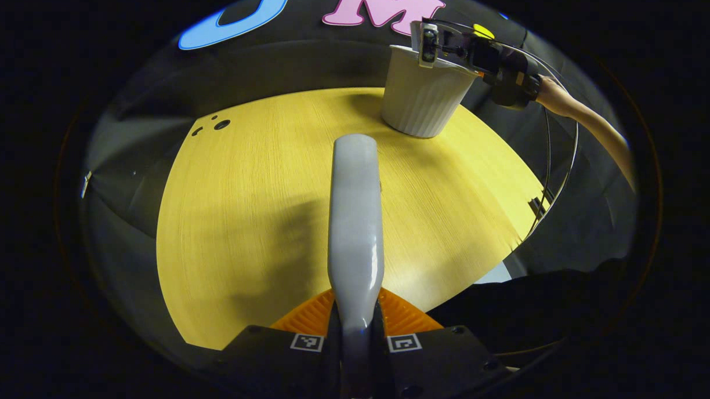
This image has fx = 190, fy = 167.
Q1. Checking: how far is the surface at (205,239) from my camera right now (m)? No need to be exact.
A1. approx. 0.25 metres

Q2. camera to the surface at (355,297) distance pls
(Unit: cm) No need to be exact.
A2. approx. 10 centimetres

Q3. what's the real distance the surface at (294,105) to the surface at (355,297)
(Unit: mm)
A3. approx. 605 millimetres

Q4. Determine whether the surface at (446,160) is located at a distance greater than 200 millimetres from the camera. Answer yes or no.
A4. yes

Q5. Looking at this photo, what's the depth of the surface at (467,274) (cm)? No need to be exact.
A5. approx. 27 centimetres

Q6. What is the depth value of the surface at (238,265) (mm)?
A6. approx. 240 millimetres

